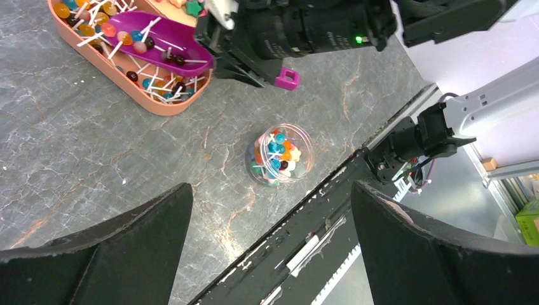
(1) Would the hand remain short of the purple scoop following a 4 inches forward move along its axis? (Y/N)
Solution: Y
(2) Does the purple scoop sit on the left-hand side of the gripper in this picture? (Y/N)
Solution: Y
